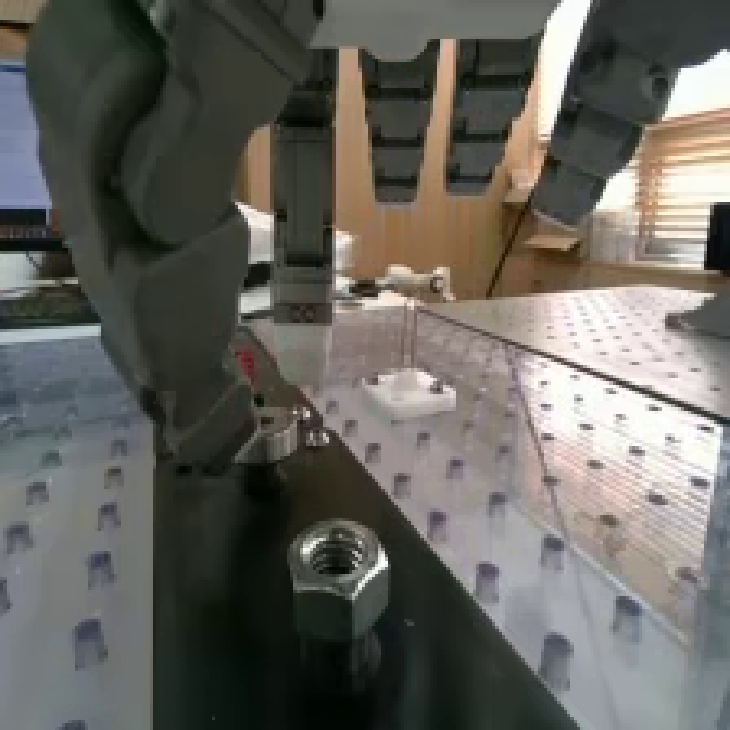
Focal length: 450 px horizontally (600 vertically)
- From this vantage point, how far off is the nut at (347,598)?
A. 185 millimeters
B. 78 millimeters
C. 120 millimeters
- B. 78 millimeters
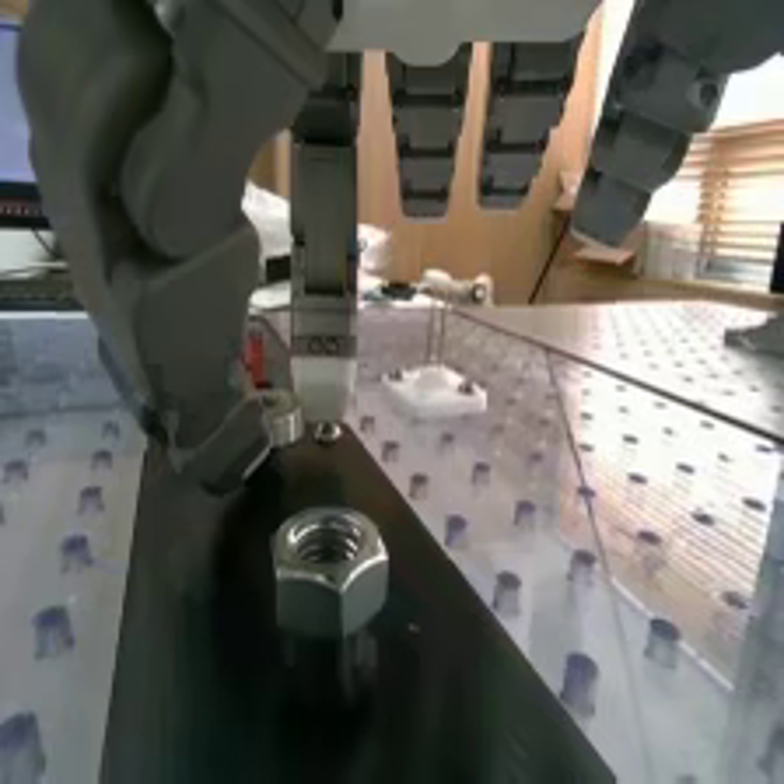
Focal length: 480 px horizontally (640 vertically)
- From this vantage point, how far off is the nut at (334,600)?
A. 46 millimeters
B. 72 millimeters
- B. 72 millimeters
